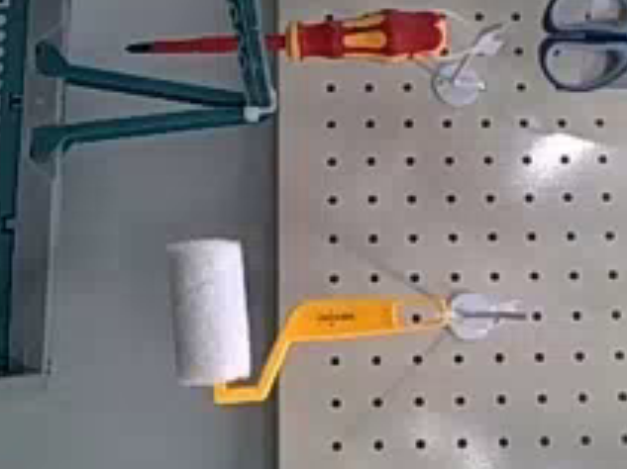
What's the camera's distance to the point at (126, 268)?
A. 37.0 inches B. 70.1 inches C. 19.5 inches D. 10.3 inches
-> C
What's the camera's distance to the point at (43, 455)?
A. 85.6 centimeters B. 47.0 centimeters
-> B
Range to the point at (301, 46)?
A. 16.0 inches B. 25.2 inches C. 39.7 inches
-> A
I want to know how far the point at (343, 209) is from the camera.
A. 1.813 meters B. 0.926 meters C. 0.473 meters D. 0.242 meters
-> C
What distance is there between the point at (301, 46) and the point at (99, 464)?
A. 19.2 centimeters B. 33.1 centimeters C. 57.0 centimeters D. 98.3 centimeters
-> B
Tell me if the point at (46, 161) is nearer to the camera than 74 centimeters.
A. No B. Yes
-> B
